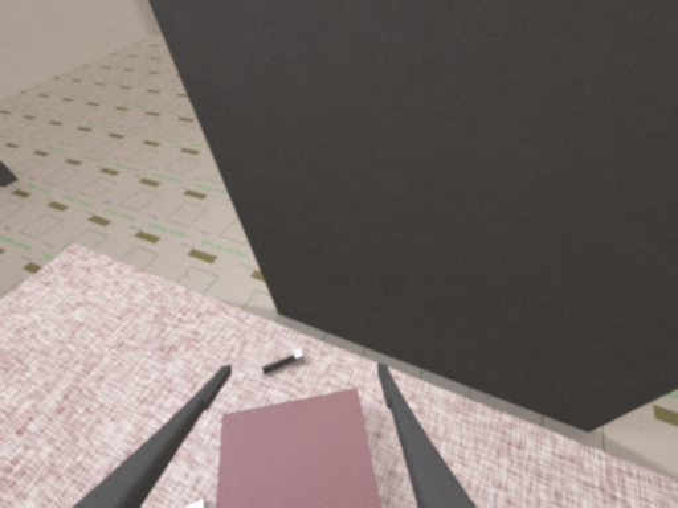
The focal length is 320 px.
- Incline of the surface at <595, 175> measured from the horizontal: 90 deg
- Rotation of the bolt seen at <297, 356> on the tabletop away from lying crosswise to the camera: 22 deg
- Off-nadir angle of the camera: 42 deg
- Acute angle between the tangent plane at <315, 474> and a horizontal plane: 0 deg
